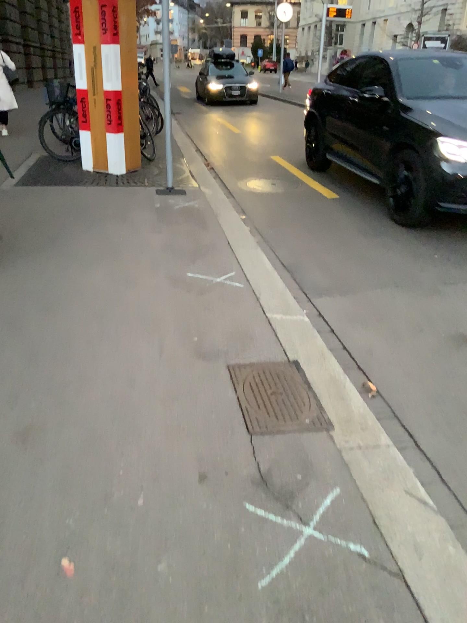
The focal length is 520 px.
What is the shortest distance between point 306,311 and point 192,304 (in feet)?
2.48

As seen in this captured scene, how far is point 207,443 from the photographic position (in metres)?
2.03

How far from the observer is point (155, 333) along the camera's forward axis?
281 centimetres

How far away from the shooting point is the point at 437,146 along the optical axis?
4727 millimetres

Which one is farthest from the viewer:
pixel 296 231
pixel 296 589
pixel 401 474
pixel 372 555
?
pixel 296 231

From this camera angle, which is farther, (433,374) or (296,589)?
(433,374)

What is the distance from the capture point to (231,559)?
155 centimetres

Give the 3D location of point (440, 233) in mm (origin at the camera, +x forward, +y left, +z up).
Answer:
(4871, -1962, 671)

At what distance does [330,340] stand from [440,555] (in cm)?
152

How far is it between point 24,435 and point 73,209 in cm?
332

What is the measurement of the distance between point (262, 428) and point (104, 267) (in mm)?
1970

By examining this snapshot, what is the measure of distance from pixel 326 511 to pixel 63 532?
85 centimetres

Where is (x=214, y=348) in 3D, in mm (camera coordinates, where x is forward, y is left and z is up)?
(2701, 97, -227)

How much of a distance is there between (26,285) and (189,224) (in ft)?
5.83

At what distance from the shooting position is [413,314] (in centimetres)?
338

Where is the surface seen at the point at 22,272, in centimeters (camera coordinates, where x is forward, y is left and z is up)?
(352, 144, 22)

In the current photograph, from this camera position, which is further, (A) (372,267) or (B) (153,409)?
(A) (372,267)

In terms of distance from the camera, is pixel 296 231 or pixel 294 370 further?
pixel 296 231

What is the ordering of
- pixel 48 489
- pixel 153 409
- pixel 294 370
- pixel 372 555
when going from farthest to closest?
pixel 294 370
pixel 153 409
pixel 48 489
pixel 372 555

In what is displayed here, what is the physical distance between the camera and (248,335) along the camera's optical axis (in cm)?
284

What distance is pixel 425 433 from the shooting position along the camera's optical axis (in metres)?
2.28

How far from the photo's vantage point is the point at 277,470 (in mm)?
1907

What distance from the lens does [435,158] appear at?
4.74 meters
